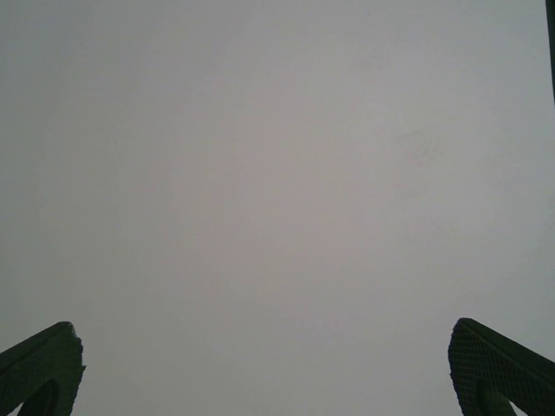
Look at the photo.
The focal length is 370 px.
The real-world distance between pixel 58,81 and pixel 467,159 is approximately fifty-nine centimetres.
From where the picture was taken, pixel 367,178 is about fifty-five centimetres away.
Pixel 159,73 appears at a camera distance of forty-nine centimetres.
